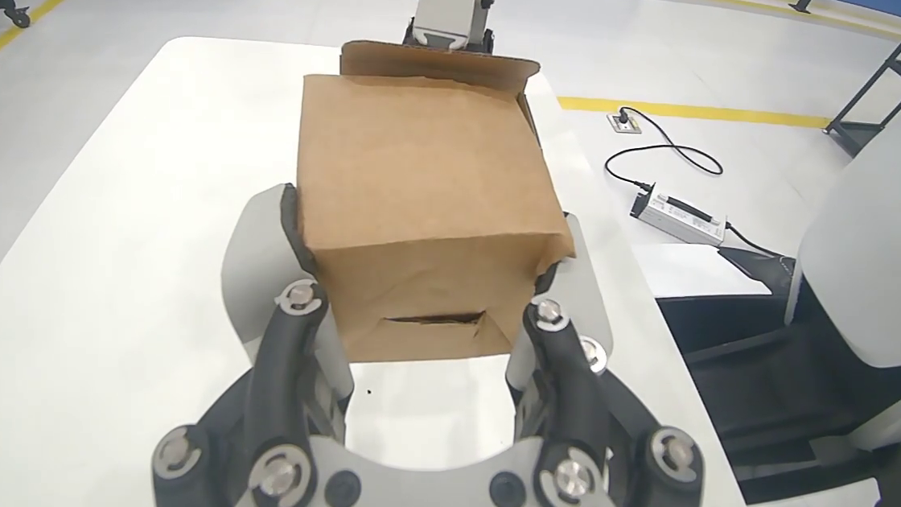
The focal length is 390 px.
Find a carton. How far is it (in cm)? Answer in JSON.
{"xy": [421, 190], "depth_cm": 11.1}
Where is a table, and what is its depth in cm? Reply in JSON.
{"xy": [100, 190], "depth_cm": 37.1}
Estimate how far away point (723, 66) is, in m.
2.036
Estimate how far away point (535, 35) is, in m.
2.090
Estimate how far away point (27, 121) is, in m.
1.297
